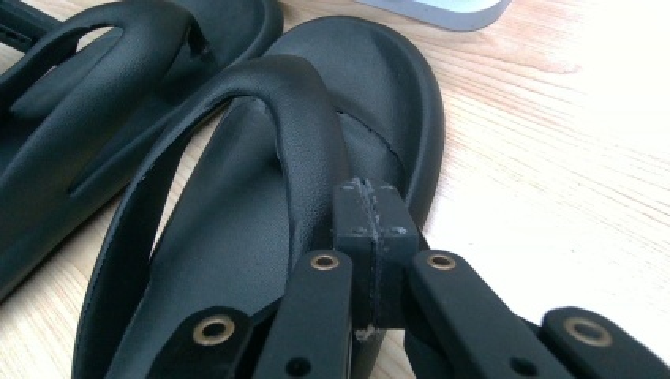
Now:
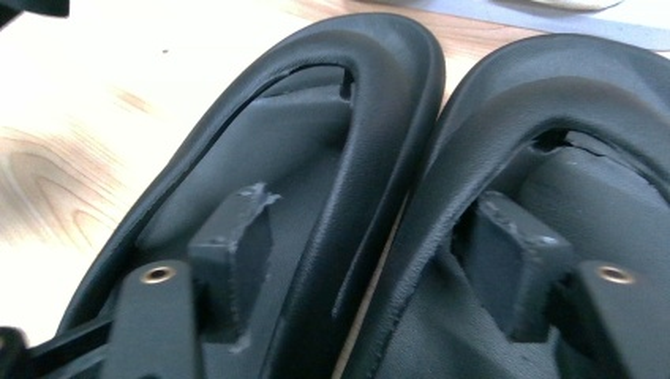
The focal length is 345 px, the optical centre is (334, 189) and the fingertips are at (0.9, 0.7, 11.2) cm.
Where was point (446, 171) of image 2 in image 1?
[180, 115]
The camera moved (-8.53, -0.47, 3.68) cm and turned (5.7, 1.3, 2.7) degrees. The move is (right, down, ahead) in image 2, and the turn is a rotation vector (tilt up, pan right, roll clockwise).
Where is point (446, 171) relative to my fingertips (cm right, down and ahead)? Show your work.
Same point in image 1: (180, 115)
Lens distortion: small
Without the rotation = (180, 115) rotated by (-5.7, -1.3, -2.7) degrees = (170, 157)
Disparity in x = 170 - 446 = -276 px
Pixels from centre = 170 - 334 = -164 px
Depth = (focal length * move right - pixels from centre * move ahead) / disparity = (345 * (-8.53) - (-164) * 3.68) / (-276) = (-2942.85 - (-603.52)) / (-276) = -2339.33 / (-276) = 8.5 cm
Right of the camera = (x - centre x) * depth / focal length = (446 - 334) * 8.5 / 345 = 2.8 cm
Down from the camera = (y - centre y) * depth / focal length = (171 - 189) * 8.5 / 345 = -0.4 cm
Offset = (right, down, depth) - fingertips = (2.8, -0.4, 8.5) - (0.9, 0.7, 11.2) = (1.9, -1.1, -2.7) cm
Between the fingers? no
